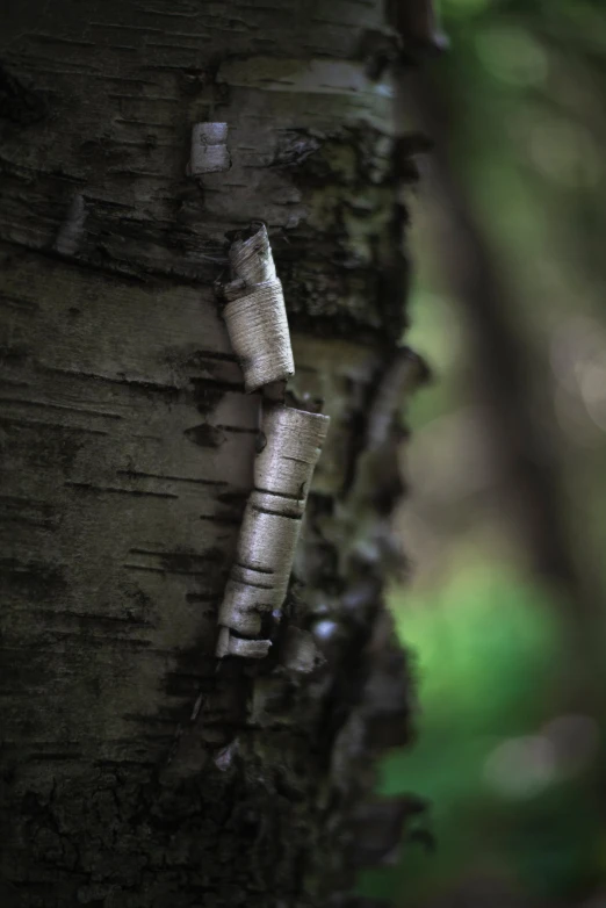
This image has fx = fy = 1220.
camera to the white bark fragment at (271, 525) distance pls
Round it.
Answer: Roughly 46 cm from the viewpoint.
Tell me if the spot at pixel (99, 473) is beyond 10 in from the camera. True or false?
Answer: True
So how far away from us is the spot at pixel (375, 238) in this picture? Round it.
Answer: Estimated at 50 cm.
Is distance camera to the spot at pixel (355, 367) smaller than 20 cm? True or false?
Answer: False
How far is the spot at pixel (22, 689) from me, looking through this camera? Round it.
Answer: Approximately 45 cm.
